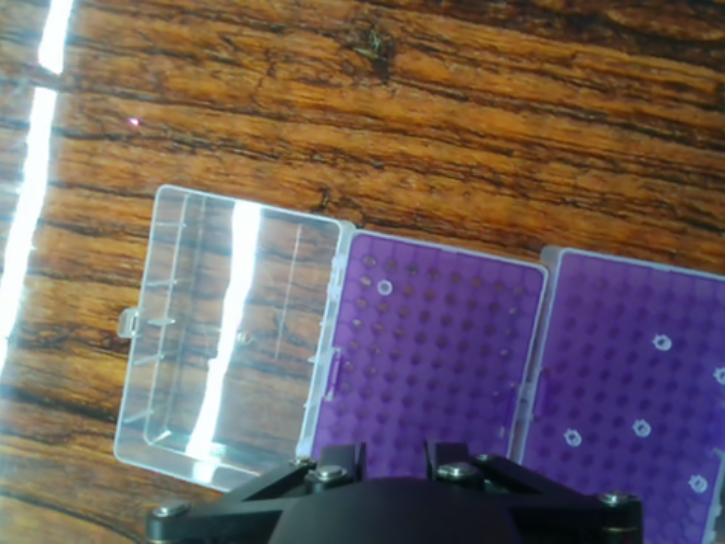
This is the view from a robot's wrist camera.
What's the as-the-crow-flies distance from the spot at (x=35, y=248) to the racks at (x=230, y=348)? No need to be exact. Spell it out.
=> Ten centimetres
How much distance separates the camera from the racks at (x=230, y=348)? No need to be exact. Spell it out.
=> Thirty-three centimetres
If you stretched a string from the spot at (x=397, y=377) straight to the spot at (x=162, y=106), how long would it be? No need to be exact. Spell it out.
=> Seventeen centimetres
Distance of the spot at (x=35, y=248) from the lens? No need to be exact. Spell it out.
=> Thirty-three centimetres
Is the spot at (x=162, y=106) or the spot at (x=441, y=357) the nearer one?
=> The spot at (x=441, y=357)
What's the length of the vector from the spot at (x=272, y=162) to the spot at (x=441, y=357)? No need to be exact. Spell it out.
=> Twelve centimetres
Where along the depth axis is the spot at (x=397, y=377), counting from the camera? No need to be exact. Spell it out.
=> Twenty-eight centimetres
How far away does the spot at (x=272, y=162) sit from the point where this was shot? No need to be exact. Spell it out.
=> Thirty-two centimetres
